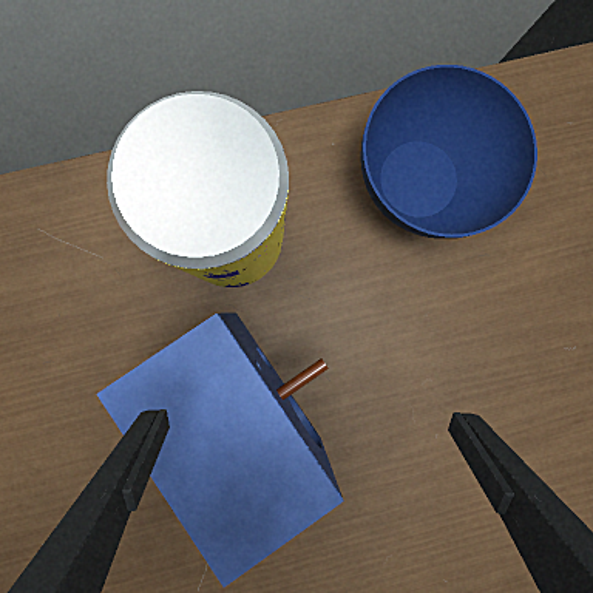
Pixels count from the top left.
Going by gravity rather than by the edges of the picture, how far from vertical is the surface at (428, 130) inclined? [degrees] 43
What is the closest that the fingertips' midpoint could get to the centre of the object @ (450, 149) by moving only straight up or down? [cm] 16.5
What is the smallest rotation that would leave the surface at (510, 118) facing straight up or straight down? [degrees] 79
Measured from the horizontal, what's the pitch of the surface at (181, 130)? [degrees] 0
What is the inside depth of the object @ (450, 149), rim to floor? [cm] 4.4
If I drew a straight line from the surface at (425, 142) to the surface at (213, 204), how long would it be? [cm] 19.3
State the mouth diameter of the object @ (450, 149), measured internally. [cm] 10.4
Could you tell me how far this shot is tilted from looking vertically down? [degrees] 5
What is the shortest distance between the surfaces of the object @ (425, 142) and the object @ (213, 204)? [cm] 5.5
